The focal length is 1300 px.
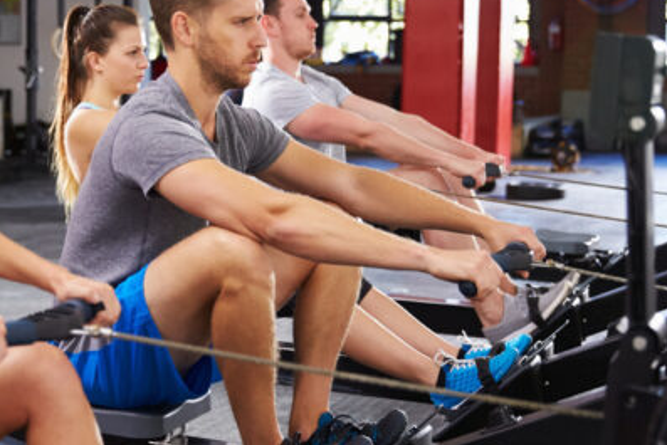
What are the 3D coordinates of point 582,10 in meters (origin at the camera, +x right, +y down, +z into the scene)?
(2.72, -2.33, 14.62)

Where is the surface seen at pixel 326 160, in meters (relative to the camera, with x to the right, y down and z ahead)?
(-0.01, -0.13, 2.65)

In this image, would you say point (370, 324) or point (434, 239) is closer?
point (370, 324)

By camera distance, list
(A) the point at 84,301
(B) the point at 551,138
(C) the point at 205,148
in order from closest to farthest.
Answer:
(A) the point at 84,301, (C) the point at 205,148, (B) the point at 551,138

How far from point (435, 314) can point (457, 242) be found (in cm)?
24

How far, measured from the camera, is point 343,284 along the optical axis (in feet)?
8.49

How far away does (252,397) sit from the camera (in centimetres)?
231

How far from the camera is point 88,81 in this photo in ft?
10.5

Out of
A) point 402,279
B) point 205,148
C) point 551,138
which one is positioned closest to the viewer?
point 205,148

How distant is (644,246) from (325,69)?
13159 millimetres

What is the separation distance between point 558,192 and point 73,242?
6.58 metres

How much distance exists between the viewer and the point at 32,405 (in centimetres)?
169

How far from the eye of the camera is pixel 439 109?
7519mm

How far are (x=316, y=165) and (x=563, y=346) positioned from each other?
1147mm

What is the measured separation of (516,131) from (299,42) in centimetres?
932

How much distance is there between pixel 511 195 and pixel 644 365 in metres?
7.30

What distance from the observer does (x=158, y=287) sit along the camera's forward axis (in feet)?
7.42

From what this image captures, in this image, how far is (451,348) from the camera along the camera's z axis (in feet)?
10.7

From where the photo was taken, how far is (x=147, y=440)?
8.48 feet

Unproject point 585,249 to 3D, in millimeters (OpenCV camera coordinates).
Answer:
(783, 85, 4123)

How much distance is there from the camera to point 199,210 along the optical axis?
213 cm

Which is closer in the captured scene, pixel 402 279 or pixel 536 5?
pixel 402 279

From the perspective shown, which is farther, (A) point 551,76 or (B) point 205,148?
(A) point 551,76
